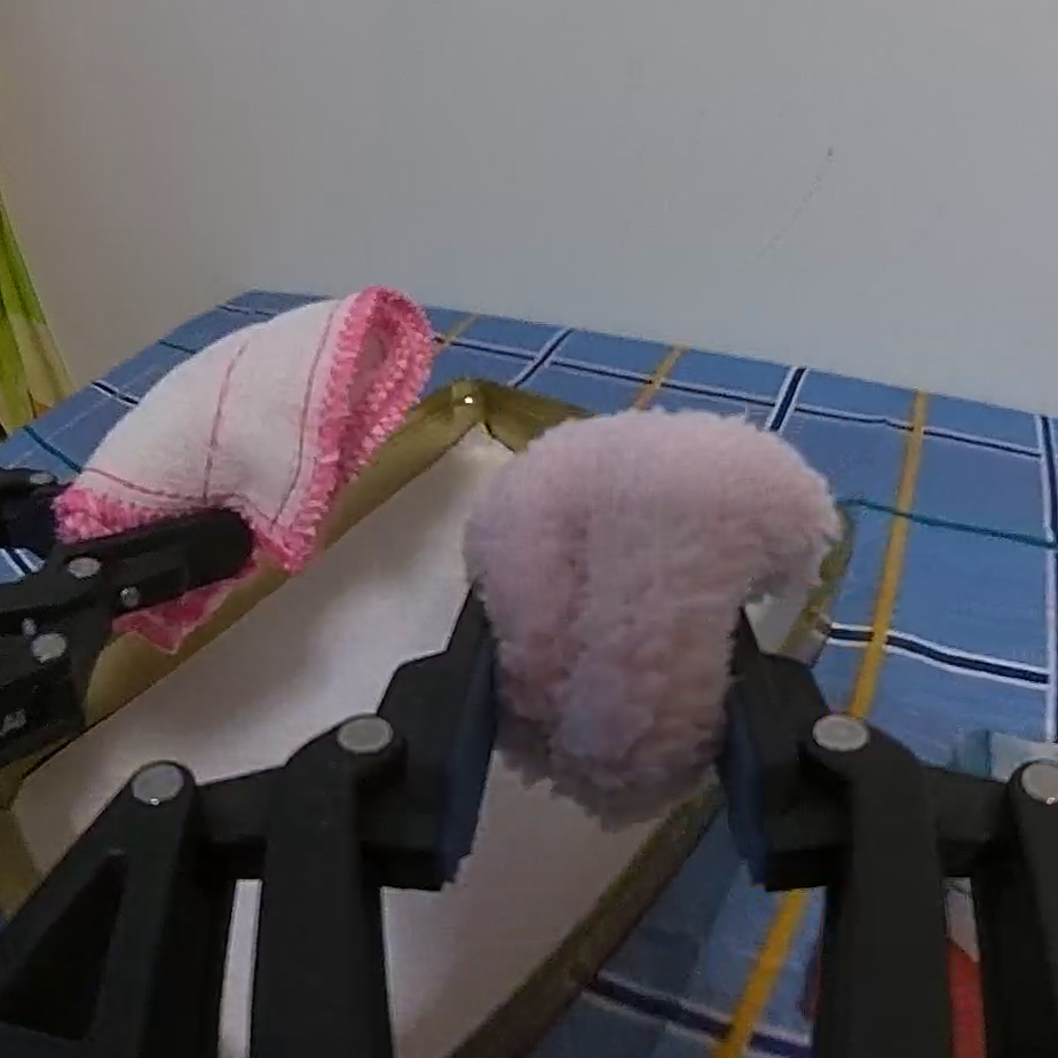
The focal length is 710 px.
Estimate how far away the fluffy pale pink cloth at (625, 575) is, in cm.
10.6
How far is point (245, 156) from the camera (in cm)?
49.8
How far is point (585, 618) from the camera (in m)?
0.094
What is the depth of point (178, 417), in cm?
17.4
